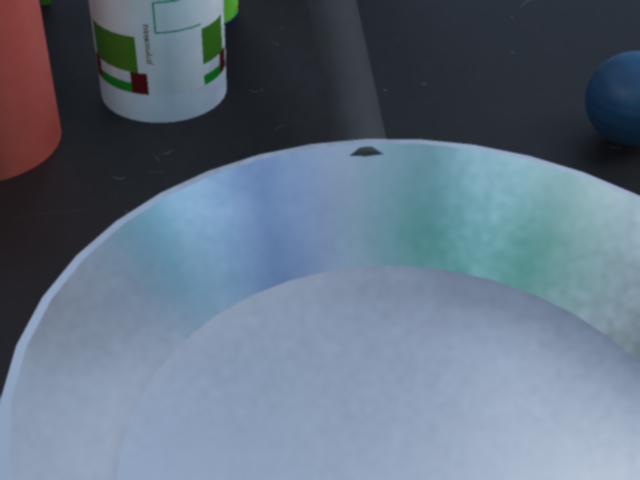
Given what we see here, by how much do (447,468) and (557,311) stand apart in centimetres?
8.7

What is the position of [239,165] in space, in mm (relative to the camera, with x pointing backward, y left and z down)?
(-358, 30, -27)

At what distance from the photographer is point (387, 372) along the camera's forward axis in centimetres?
33.6

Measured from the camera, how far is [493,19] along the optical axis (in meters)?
0.551

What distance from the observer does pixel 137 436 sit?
1.023ft

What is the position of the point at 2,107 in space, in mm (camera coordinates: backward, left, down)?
(-403, 131, -55)

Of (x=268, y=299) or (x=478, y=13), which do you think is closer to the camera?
(x=268, y=299)

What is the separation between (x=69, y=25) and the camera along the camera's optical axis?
1.749 feet

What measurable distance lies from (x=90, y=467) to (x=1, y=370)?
0.068 m

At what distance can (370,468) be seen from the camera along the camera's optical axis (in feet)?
0.999

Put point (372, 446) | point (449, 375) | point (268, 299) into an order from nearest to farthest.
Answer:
1. point (372, 446)
2. point (449, 375)
3. point (268, 299)

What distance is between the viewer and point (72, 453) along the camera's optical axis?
11.17 inches

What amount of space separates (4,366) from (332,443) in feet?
0.389

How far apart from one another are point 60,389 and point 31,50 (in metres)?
0.173

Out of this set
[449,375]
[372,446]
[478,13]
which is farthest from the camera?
[478,13]

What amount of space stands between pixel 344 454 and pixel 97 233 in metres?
0.149

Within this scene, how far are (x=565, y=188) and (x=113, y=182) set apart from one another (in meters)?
0.191

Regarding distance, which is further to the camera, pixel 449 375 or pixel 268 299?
pixel 268 299

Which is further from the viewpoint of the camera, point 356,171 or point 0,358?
point 356,171

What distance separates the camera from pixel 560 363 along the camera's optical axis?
34.1 cm

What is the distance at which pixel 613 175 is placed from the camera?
43.7 cm

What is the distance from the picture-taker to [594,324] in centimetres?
35.6

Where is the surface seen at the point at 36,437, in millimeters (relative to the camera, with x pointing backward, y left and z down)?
(-271, 79, 55)
